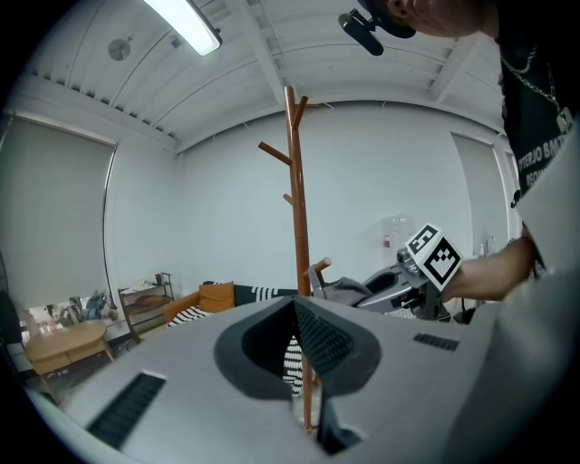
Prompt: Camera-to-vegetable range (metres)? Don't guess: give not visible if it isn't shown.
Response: not visible

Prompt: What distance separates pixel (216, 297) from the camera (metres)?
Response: Approx. 1.40 m.

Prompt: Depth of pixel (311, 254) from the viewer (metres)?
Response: Approx. 1.36 m.

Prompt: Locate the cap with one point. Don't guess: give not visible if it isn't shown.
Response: (349, 288)

